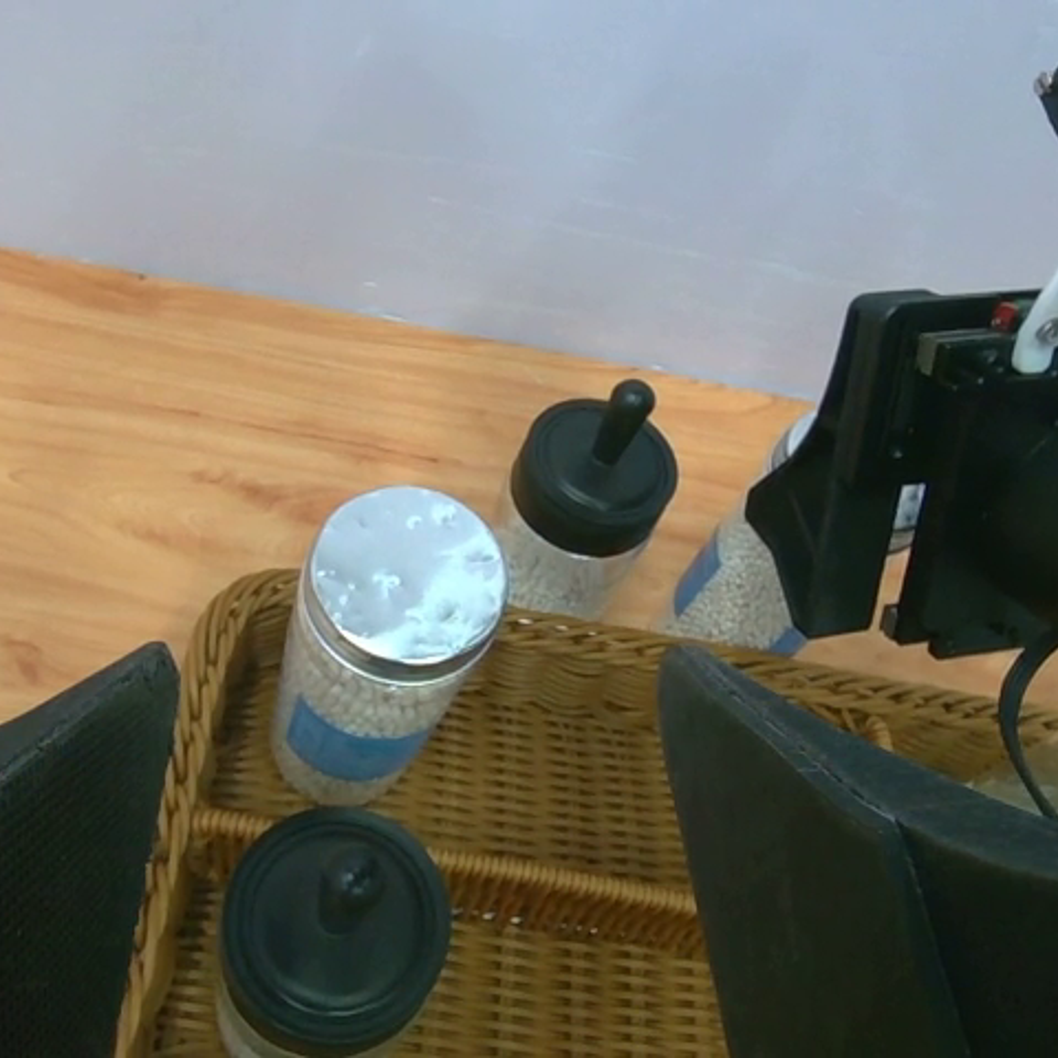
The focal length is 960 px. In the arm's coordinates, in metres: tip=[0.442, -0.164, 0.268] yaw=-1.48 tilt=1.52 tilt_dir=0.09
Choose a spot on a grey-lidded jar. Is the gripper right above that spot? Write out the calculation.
Grey-lidded jar: at (400, 605)
Going straight down, the gripper lands at: (353, 862)
Offset right in the image: about 0.006 m
Offset up in the image: about 0.068 m
Image right, in the arm's axes = (cos(yaw), sin(yaw)) = (cos(-1.48), sin(-1.48)) = (0.091, -0.996)
Image up, in the arm's axes = (-sin(yaw), cos(yaw)) = (0.996, 0.091)
Move = offset right * image right + offset up * image up = 0.006 * (0.091, -0.996) + 0.068 * (0.996, 0.091) = (0.068, 0.000) m
Goal = tip + move = (0.442, -0.164) + (0.068, 0.000) = (0.510, -0.164) m
Length of the move = sqrt(0.068^2 + 0.000^2) = 0.068 m
Lined up (within 0.02 m)? 0.068 >= 0.02, so no
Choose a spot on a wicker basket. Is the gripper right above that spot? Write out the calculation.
Wicker basket: at (530, 799)
Going straight down, the gripper lands at: (353, 862)
Offset right in the image: about 0.084 m
Offset up in the image: about 0.080 m
Image right, in the arm's axes = (cos(yaw), sin(yaw)) = (cos(-1.48), sin(-1.48)) = (0.091, -0.996)
Image up, in the arm's axes = (-sin(yaw), cos(yaw)) = (0.996, 0.091)
Move = offset right * image right + offset up * image up = 0.084 * (0.091, -0.996) + 0.080 * (0.996, 0.091) = (0.087, -0.076) m
Goal = tip + move = (0.442, -0.164) + (0.087, -0.076) = (0.529, -0.240) m
Length of the move = sqrt(0.087^2 + (-0.076)^2) = 0.116 m
Lined up (within 0.02 m)? 0.116 >= 0.02, so no
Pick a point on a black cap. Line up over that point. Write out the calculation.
Black cap: at (594, 468)
Going straight down, the gripper lands at: (353, 862)
Offset right in the image: about 0.084 m
Offset up in the image: about 0.168 m
Image right, in the arm's axes = (cos(yaw), sin(yaw)) = (cos(-1.48), sin(-1.48)) = (0.091, -0.996)
Image up, in the arm's axes = (-sin(yaw), cos(yaw)) = (0.996, 0.091)
Move = offset right * image right + offset up * image up = 0.084 * (0.091, -0.996) + 0.168 * (0.996, 0.091) = (0.175, -0.068) m
Goal = tip + move = (0.442, -0.164) + (0.175, -0.068) = (0.617, -0.232) m
Length of the move = sqrt(0.175^2 + (-0.068)^2) = 0.188 m
Lined up to begin with (within 0.02 m)? 0.188 >= 0.02, so no
